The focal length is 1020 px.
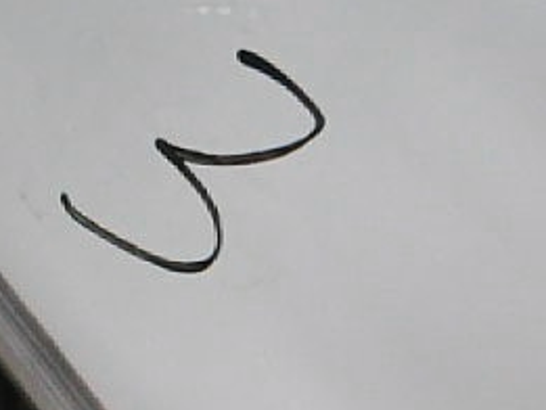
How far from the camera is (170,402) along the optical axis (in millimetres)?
315

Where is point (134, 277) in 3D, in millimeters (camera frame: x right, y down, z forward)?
(-44, 23, 322)

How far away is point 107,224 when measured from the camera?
1.073 ft

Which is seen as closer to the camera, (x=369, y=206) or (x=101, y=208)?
(x=369, y=206)

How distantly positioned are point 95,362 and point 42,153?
72 millimetres

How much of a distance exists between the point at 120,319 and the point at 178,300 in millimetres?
22

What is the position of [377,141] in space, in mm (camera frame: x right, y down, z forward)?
(29, -18, 290)

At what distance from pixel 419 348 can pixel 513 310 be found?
1.09 inches

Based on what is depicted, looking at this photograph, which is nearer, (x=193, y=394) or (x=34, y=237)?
(x=193, y=394)

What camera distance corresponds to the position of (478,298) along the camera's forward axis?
275 mm

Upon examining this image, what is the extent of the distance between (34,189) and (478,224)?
0.487 feet

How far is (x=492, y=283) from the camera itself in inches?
10.78

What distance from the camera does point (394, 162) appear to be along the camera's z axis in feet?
0.94

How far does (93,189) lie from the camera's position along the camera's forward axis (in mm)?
330

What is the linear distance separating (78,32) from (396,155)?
11.6 centimetres

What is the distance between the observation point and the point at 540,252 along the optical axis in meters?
0.27

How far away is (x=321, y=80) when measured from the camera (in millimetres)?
298

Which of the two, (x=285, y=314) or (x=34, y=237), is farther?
(x=34, y=237)

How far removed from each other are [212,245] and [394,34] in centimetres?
8.1

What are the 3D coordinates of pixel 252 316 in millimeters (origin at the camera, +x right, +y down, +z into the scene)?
(-6, 33, 305)

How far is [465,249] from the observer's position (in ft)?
0.91
